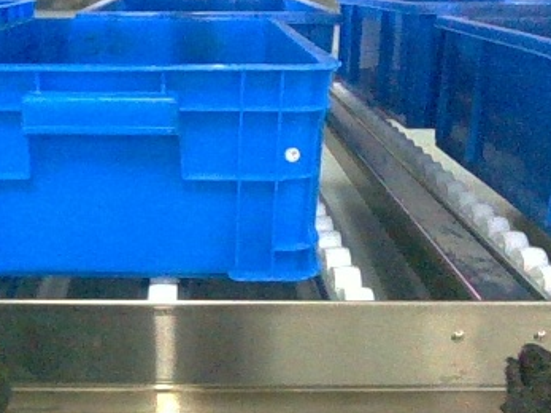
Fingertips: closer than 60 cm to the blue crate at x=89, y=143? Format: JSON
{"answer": true}
